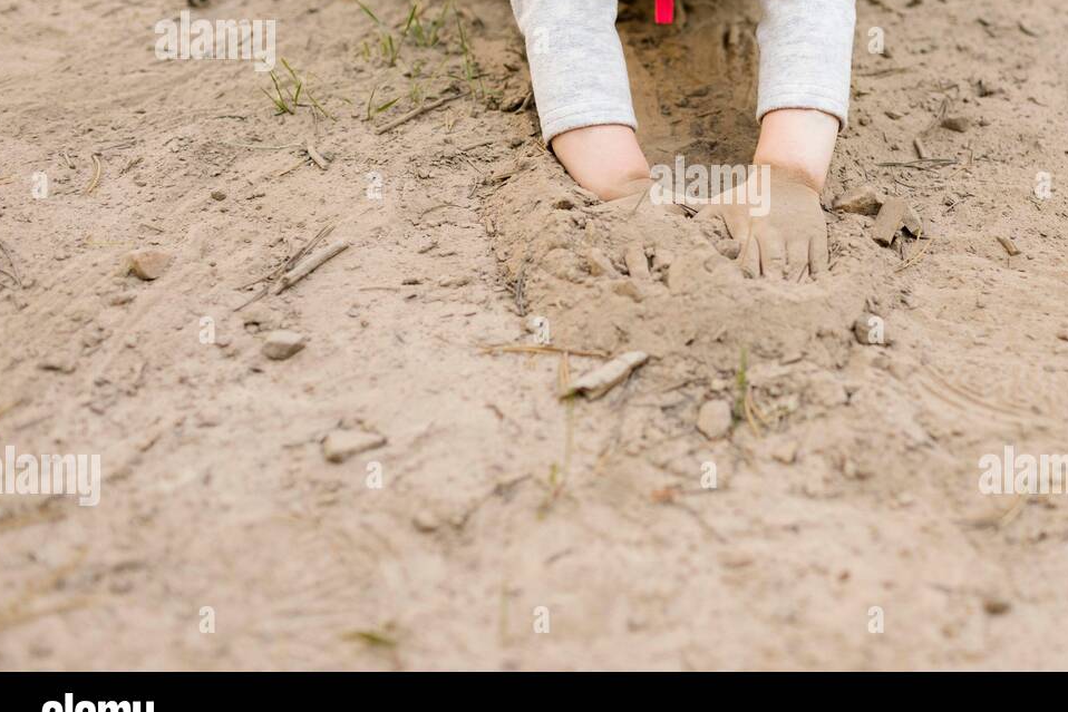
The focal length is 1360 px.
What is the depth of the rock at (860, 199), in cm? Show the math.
Edge pixels: (834, 197), (882, 204)
Real size ≈ 3.0 cm
Size in the image = √((882 − 834)² + (204 − 197)²) = 49 px
Depth = focal length × real size ÷ size in the image = 1360 × 3.0 ÷ 49 = 83.3 cm
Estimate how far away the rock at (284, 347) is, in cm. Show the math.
Edge pixels: (261, 345), (306, 345)
Real size ≈ 2.4 cm
Size in the image = 306 − 261 = 45 px
Depth = focal length × real size ÷ size in the image = 1360 × 2.4 ÷ 45 = 72.5 cm
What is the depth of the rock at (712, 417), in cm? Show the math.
Edge pixels: (714, 399), (714, 440)
Real size ≈ 2.2 cm
Size in the image = 440 − 399 = 41 px
Depth = focal length × real size ÷ size in the image = 1360 × 2.2 ÷ 41 = 73.0 cm
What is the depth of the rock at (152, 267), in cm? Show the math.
Edge pixels: (127, 264), (171, 264)
Real size ≈ 2.5 cm
Size in the image = 171 − 127 = 44 px
Depth = focal length × real size ÷ size in the image = 1360 × 2.5 ÷ 44 = 77.3 cm
